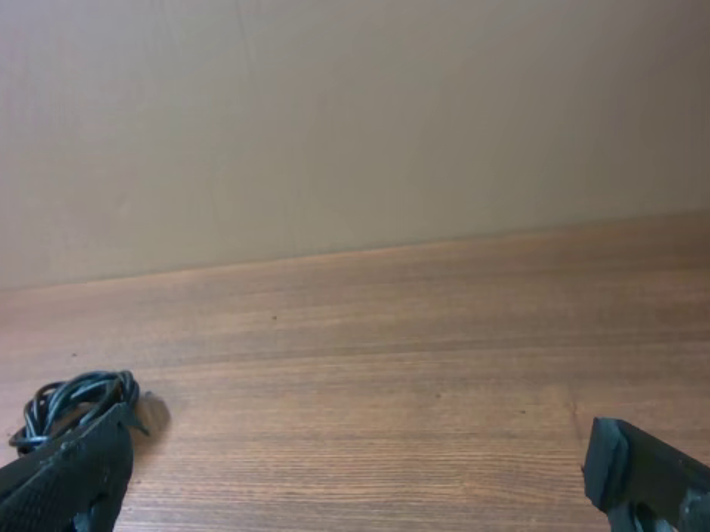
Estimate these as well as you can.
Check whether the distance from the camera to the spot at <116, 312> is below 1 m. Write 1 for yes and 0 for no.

1

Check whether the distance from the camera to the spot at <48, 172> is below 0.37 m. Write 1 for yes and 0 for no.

0

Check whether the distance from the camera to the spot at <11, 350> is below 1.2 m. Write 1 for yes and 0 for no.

1

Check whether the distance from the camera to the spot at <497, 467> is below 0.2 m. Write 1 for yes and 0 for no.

0

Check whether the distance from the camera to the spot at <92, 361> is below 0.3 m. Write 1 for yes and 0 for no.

0

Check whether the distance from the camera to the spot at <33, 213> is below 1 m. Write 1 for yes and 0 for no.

1

